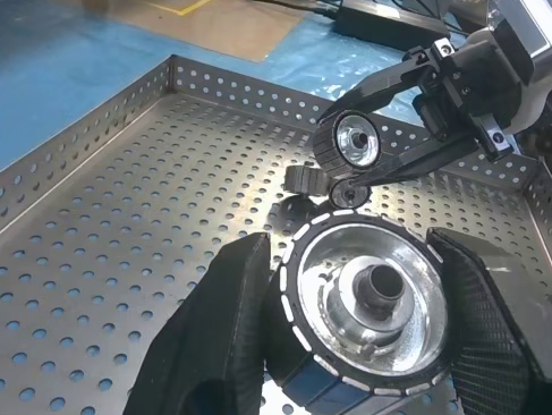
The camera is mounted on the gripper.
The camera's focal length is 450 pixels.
Q1. How far from the camera would you say pixel column 441, row 31 is?
A: 30 inches
B: 19 inches
A1. A

Q2. Need depth of the metal roller at pixel column 364, row 305 from the camera.
A: 2 inches
B: 3 inches
C: 1 inch
A2. B

Q3. What depth does the camera see pixel column 211, row 237 at?
A: 12 inches
B: 7 inches
A3. A

Q4. How far from the metal roller at pixel column 364, row 305 is pixel column 211, row 237?
A: 36 inches
B: 9 inches
C: 18 inches
D: 70 inches
A4. B

Q5. What is the distance between the camera and pixel column 439, row 89?
A: 10 inches
B: 6 inches
A5. A

